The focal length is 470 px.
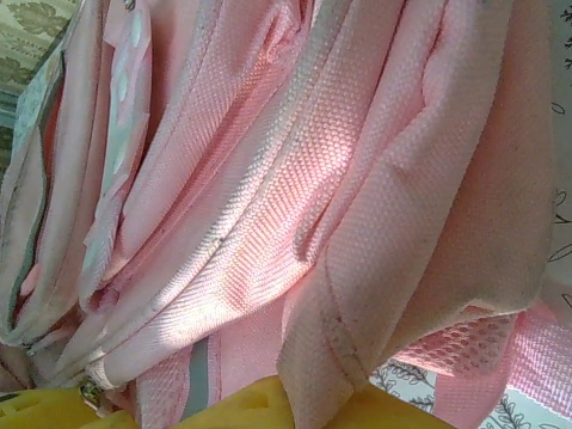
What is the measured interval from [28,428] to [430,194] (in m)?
0.186

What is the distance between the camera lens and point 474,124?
8.6cm

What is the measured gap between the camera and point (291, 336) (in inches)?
3.18

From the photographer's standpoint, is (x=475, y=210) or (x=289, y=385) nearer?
(x=289, y=385)

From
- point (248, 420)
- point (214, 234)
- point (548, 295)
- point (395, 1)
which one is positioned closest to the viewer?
point (248, 420)

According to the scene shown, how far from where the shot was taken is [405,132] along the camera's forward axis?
87mm

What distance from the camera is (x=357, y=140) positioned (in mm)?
98

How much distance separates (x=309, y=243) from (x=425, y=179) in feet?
0.109

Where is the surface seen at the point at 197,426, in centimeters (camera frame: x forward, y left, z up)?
(7.2, 1.4, -3.3)

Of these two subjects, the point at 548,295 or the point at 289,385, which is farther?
the point at 548,295

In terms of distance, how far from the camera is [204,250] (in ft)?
0.395

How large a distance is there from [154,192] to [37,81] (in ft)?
1.987

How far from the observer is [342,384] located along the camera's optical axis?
0.075 m

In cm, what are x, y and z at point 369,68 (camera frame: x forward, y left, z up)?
(9.5, -1.7, 2.9)

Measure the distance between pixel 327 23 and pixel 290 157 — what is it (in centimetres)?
2.8

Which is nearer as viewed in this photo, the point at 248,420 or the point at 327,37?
the point at 248,420

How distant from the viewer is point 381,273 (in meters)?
0.079

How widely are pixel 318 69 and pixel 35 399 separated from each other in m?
0.180

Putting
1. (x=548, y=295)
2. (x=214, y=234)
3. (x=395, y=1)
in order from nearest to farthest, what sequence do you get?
(x=395, y=1)
(x=214, y=234)
(x=548, y=295)

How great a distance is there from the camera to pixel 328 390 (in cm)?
7.5

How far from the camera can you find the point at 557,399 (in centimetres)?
13.2

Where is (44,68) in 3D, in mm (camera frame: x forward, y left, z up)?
(625, 320, 193)

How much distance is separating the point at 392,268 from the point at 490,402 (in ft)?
0.265
